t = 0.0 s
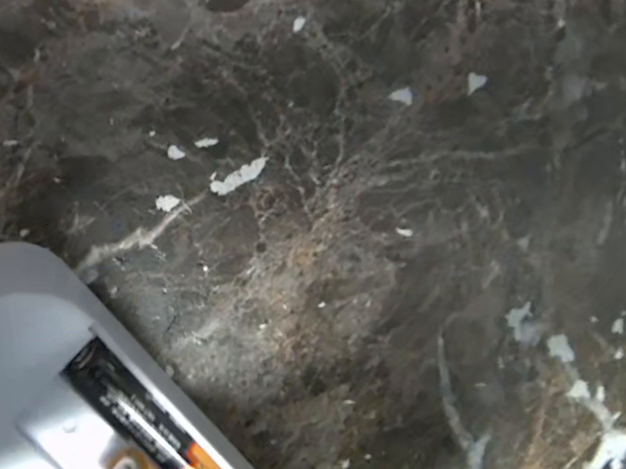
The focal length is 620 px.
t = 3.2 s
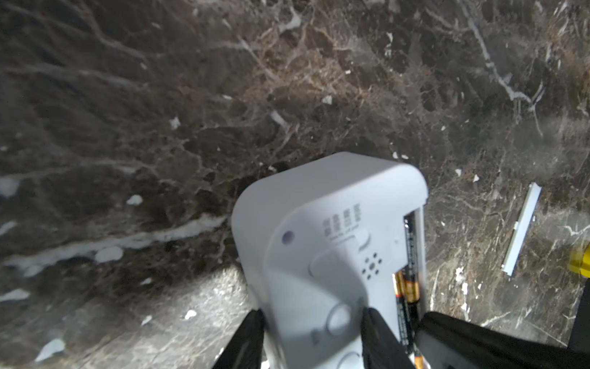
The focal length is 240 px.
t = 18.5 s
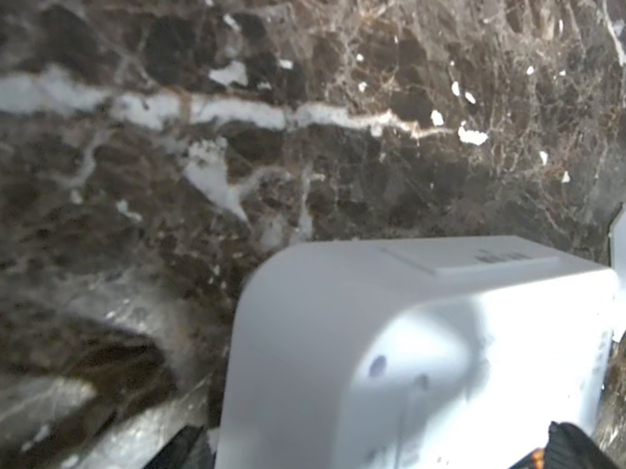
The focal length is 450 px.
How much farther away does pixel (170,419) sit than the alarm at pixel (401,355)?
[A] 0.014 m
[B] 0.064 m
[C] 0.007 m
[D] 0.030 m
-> [D]
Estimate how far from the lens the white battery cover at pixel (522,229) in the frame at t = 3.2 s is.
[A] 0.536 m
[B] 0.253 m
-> [B]
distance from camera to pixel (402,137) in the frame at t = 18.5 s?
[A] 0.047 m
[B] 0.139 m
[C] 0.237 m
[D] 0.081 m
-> [B]
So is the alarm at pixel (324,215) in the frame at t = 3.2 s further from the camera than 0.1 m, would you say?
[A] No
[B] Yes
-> [A]
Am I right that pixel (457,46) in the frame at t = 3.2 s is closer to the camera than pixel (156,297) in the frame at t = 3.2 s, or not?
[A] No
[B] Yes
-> [A]
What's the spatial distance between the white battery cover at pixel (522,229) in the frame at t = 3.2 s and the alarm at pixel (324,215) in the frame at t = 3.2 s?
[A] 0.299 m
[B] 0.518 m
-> [A]
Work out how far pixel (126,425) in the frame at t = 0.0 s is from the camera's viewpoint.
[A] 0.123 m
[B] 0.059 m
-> [A]
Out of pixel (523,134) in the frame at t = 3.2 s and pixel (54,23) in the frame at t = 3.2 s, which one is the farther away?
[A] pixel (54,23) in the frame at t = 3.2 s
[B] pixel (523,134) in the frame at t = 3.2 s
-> [B]
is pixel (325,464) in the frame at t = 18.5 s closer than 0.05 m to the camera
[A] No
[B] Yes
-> [A]
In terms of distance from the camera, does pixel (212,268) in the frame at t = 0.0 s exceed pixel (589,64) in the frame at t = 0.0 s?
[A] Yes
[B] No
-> [B]
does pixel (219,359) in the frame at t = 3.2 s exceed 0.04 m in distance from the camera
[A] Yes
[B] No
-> [A]
